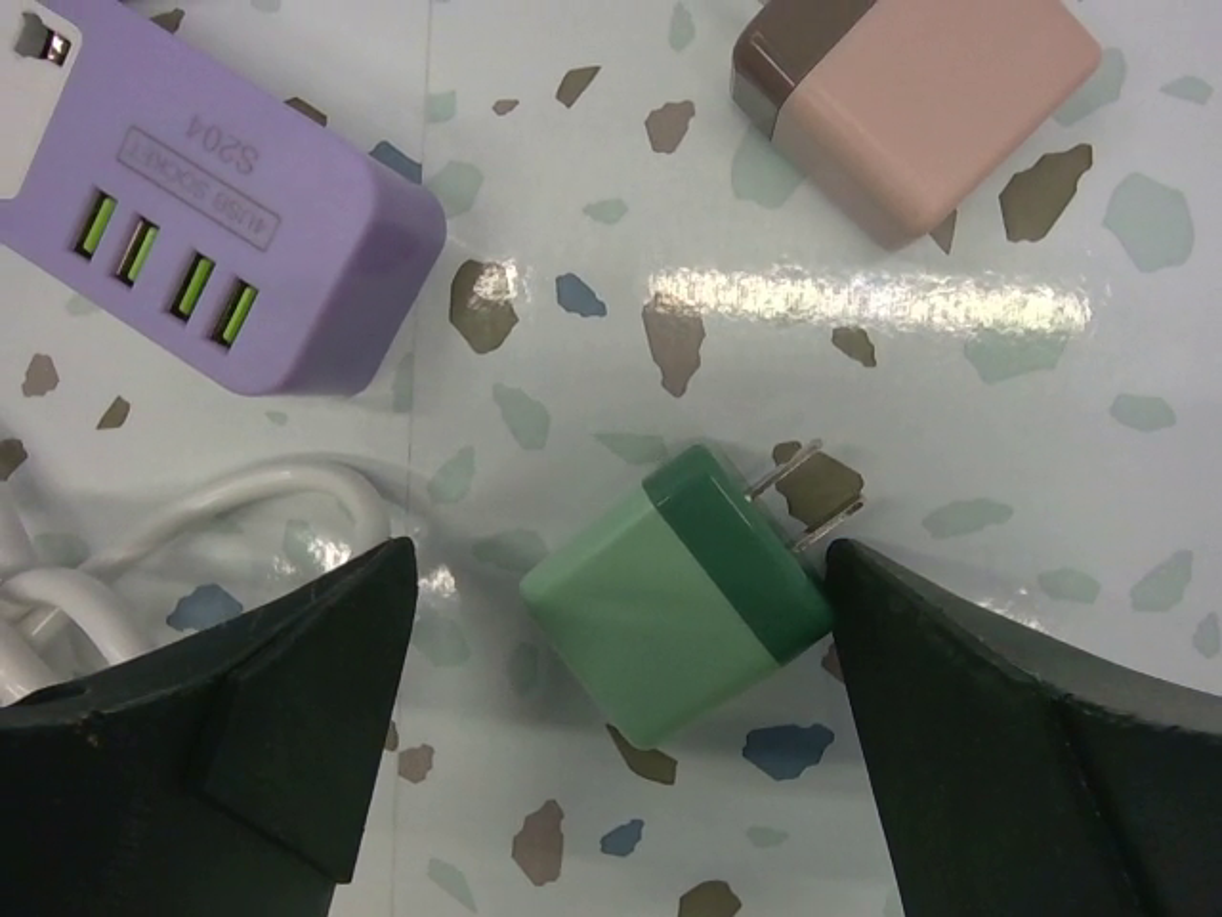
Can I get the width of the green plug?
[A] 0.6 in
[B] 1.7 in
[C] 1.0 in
[B] 1.7 in
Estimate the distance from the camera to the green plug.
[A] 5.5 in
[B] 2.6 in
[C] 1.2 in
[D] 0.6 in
[A] 5.5 in
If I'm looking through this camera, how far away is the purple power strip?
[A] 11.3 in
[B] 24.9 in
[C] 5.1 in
[C] 5.1 in
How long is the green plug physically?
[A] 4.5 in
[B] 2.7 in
[B] 2.7 in
